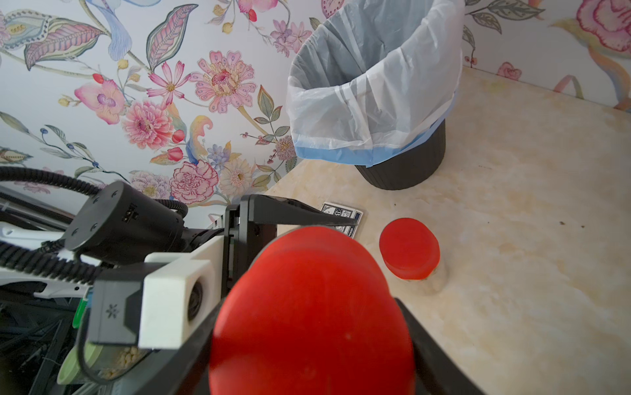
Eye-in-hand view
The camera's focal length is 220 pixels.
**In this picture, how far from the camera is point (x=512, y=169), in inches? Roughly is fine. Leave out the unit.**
15

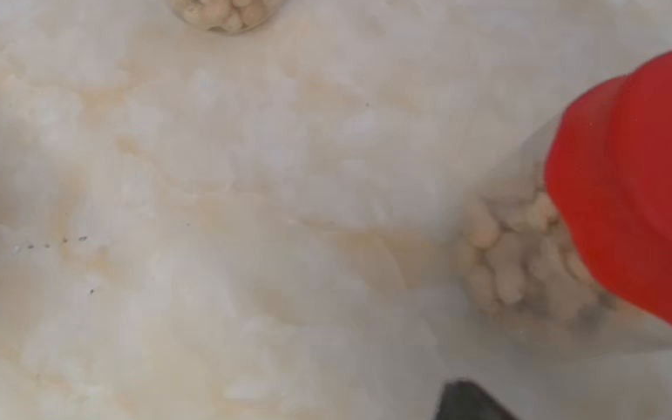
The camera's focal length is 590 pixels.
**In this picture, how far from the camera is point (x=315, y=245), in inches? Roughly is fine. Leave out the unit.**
12

